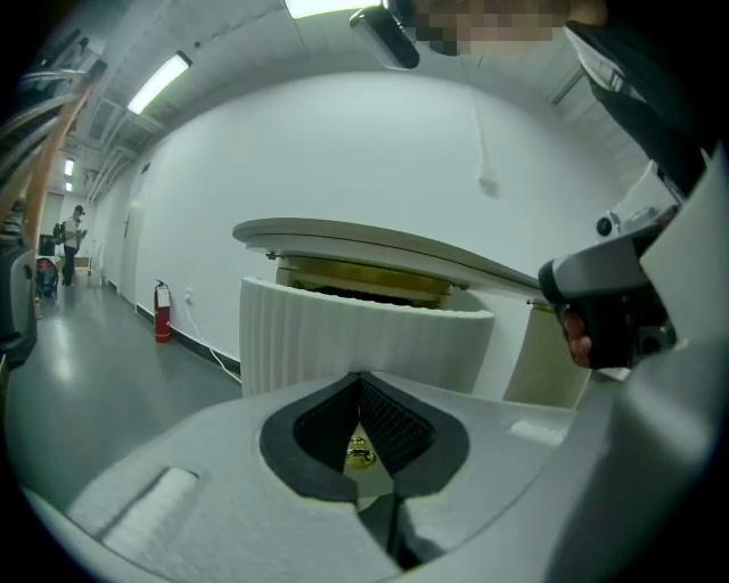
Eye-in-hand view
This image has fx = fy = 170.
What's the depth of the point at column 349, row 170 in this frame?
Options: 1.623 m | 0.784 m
0.784 m
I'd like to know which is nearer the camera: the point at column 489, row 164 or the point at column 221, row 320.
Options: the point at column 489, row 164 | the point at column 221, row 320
the point at column 489, row 164
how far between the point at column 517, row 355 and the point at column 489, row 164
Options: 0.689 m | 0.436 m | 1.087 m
1.087 m
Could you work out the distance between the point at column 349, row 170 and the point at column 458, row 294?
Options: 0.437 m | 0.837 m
0.837 m
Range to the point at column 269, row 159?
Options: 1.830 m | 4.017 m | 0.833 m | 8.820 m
0.833 m
